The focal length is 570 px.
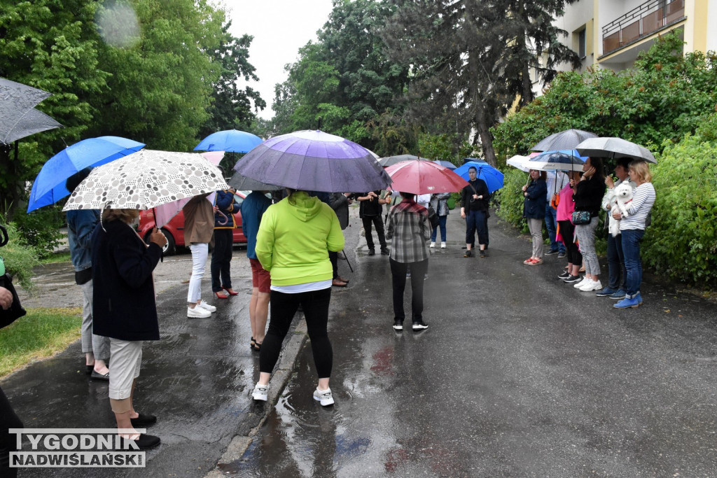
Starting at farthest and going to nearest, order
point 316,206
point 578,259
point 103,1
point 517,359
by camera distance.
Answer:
1. point 103,1
2. point 578,259
3. point 517,359
4. point 316,206

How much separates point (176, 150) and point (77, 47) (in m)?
10.0

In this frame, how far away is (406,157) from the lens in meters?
9.54

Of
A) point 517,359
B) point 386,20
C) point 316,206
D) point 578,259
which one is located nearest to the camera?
point 316,206

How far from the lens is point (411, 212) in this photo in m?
6.41

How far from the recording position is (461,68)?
25.8 meters

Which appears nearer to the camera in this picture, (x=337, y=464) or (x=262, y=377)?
(x=337, y=464)

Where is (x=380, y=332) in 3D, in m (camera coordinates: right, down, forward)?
(0.25, 1.08, 6.62)

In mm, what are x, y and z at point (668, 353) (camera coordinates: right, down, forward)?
(2935, 1081, 5445)

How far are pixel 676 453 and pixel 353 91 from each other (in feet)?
128

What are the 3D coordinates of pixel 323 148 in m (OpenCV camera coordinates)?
(-0.26, -0.67, 4.29)

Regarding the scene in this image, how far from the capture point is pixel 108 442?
398cm

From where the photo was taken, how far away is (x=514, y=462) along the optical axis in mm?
3609

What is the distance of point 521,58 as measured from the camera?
24.1 m

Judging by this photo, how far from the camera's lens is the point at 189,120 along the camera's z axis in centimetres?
2727

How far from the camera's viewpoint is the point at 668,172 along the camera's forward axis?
26.4 ft

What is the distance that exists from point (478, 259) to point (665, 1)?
16.8 meters

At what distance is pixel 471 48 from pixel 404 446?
22690 mm

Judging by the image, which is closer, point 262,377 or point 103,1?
point 262,377

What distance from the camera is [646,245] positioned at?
832cm

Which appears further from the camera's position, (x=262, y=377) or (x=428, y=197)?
(x=428, y=197)

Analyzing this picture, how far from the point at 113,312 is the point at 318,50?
41.0 metres

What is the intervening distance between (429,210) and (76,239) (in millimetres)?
3817
